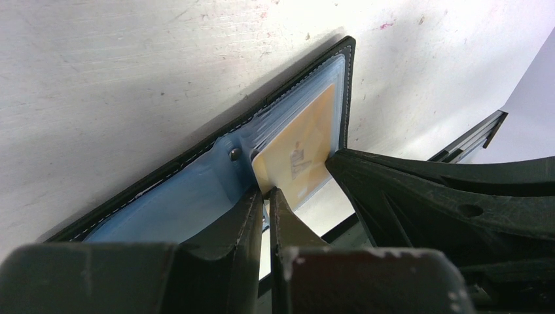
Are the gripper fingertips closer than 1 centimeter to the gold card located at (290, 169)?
No

